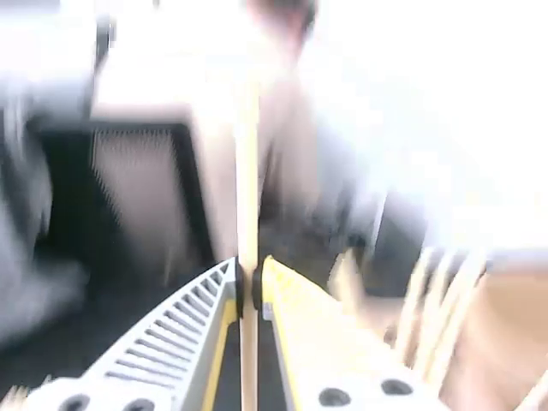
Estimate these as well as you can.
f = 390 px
### Distance of the spot at pixel 293,199 from camera < 40 centimetres?
[1] Yes [2] No
[2] No

### Distance of the spot at pixel 351,333 from camera < 4 centimetres?
[1] No [2] Yes
[1] No

### Distance of the spot at pixel 378,384 from camera < 10 centimetres?
[1] Yes [2] No
[1] Yes

### Distance of the spot at pixel 80,357 from camera < 71 centimetres?
[1] No [2] Yes
[2] Yes

### Distance of the spot at pixel 60,272 from camera < 20 centimetres?
[1] Yes [2] No
[2] No

### Distance of the spot at pixel 17,377 from camera < 90 centimetres?
[1] Yes [2] No
[1] Yes

